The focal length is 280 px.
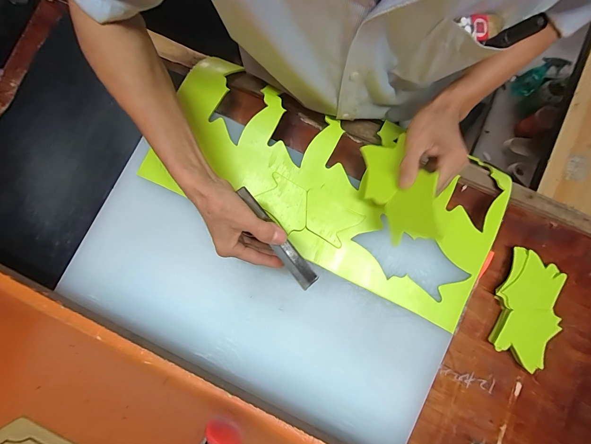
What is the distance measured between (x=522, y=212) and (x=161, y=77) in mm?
610

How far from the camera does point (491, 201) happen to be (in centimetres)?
46.7

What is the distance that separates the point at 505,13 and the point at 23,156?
0.783 metres

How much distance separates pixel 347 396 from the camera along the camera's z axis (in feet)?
1.361

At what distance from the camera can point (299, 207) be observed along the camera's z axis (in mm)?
445

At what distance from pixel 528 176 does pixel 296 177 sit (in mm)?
1191

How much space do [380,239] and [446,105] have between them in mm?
205

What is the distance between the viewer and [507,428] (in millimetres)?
446

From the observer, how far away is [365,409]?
0.409 meters

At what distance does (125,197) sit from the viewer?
468 mm

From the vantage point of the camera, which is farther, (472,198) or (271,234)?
(472,198)

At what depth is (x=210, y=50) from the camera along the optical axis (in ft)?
3.322

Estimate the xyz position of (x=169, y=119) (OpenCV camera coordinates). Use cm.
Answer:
(-15.3, -12.4, 33.4)

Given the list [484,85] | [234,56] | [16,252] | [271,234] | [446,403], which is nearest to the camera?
[271,234]

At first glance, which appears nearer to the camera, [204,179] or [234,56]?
[204,179]

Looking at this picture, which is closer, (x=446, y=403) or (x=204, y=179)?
(x=204, y=179)

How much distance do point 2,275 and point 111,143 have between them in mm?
278

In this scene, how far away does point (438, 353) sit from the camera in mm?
422

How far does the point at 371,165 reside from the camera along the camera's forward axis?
410 mm

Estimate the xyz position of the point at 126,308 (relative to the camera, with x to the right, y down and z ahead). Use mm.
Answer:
(-266, 136, 434)

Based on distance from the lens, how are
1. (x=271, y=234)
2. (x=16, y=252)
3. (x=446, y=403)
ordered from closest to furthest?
(x=271, y=234) → (x=446, y=403) → (x=16, y=252)

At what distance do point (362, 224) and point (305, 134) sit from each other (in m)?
0.203

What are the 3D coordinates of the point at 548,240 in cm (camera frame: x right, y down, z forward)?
(43.7, 3.2, 47.7)
